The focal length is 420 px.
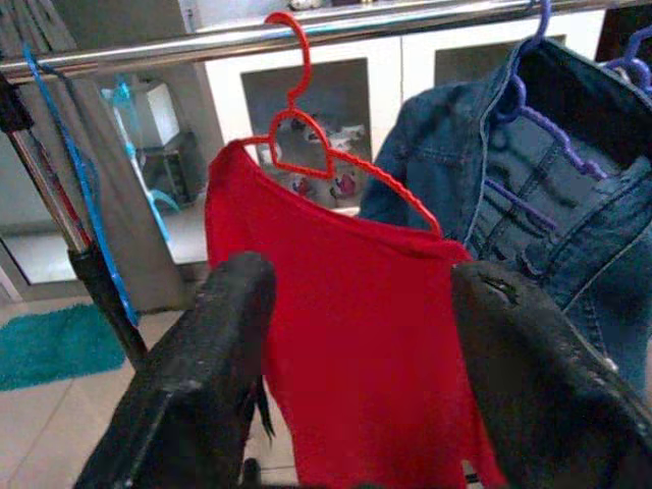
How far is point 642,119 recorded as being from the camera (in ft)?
0.969

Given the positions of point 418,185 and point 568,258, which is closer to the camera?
point 568,258

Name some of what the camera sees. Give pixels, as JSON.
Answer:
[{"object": "red hanger", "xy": [305, 131]}]

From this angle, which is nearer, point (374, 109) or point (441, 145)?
point (441, 145)

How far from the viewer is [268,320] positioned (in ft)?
0.300

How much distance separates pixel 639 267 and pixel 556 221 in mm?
69

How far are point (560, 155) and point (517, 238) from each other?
8.1cm

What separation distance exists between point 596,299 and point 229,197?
34.9 cm

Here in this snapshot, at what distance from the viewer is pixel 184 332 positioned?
6.8 cm

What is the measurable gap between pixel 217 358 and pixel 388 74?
30.71 inches

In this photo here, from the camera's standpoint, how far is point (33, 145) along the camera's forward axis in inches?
14.36

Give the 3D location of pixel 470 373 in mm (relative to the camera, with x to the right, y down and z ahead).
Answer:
(31, 28, 90)

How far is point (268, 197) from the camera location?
1.277 ft

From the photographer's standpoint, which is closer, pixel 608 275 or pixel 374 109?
pixel 608 275

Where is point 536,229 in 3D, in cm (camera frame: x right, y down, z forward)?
(18.5, -1.5, 36.1)

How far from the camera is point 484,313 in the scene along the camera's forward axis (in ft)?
0.261

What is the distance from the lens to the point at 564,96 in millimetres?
332

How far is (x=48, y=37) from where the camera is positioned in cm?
92.0
